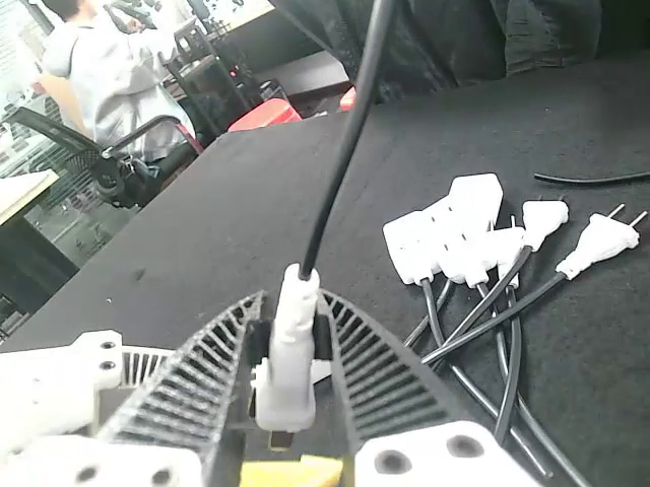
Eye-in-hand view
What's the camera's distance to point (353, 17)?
46.6 cm
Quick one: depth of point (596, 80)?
35.6 cm
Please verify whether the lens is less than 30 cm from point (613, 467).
yes
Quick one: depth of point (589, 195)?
27.7 cm
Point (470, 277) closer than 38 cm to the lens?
yes
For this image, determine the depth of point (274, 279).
38.7 cm
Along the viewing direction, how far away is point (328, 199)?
10.1 cm
